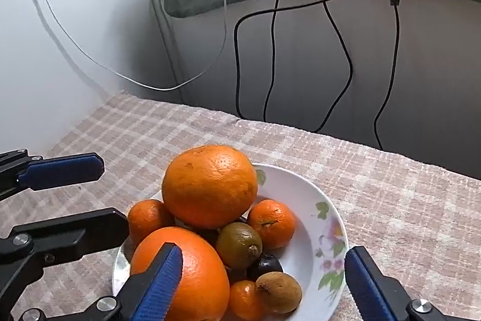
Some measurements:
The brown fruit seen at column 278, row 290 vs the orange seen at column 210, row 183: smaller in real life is the brown fruit.
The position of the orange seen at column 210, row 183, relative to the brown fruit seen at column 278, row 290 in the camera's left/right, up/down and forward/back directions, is 4.3 cm left, 6.4 cm up and 1.9 cm forward.
